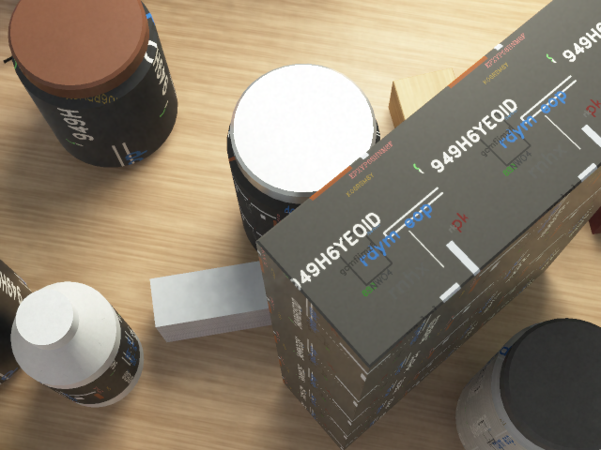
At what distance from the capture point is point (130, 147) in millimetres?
617

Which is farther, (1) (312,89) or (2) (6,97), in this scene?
(2) (6,97)

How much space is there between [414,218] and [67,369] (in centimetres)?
26.3

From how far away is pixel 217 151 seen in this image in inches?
25.55

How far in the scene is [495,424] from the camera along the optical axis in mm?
472

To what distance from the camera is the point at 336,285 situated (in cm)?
30.8

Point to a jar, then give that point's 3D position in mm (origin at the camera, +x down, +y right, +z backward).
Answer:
[96,76], at (-87, -119, -538)

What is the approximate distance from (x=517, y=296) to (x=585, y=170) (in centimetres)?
30.3

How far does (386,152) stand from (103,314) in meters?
0.248

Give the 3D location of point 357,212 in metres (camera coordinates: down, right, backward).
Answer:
(-0.004, 0.019, -0.316)

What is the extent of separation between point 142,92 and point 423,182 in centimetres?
29.5

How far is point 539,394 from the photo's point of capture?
0.443 metres

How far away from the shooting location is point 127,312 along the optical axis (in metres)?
0.612

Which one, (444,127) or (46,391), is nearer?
(444,127)

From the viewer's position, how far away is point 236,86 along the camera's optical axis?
665 millimetres

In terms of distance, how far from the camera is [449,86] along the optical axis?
331 mm

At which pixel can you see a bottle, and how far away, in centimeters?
[77, 344], 49.6 centimeters

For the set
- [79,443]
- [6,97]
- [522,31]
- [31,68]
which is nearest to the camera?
[522,31]

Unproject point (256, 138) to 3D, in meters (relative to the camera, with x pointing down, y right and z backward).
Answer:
(-0.047, -0.024, -0.498)
